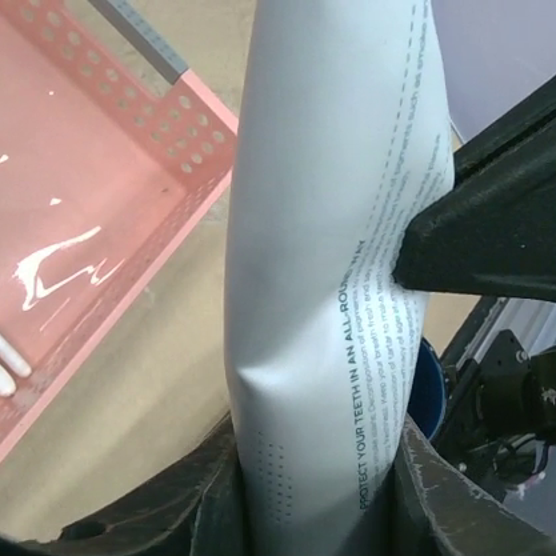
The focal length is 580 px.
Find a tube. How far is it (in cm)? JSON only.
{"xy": [343, 156], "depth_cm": 8.1}
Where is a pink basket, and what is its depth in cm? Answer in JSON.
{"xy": [44, 172], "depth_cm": 37.3}
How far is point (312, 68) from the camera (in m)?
0.075
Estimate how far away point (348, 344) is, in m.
0.095
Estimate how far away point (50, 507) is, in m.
0.337
